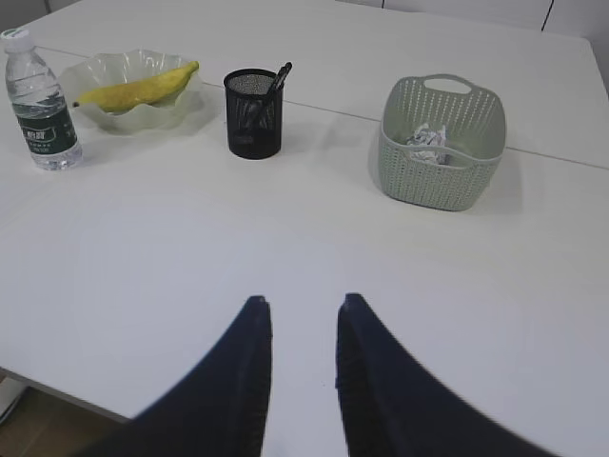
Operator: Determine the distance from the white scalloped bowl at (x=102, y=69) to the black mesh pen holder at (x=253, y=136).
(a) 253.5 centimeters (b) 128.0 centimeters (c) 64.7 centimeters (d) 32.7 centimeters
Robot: d
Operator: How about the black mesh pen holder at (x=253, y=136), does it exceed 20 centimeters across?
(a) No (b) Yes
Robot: a
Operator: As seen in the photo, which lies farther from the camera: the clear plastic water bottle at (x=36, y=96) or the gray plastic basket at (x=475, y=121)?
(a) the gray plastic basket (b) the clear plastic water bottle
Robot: a
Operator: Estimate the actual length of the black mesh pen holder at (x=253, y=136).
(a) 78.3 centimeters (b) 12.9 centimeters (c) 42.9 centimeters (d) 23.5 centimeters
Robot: b
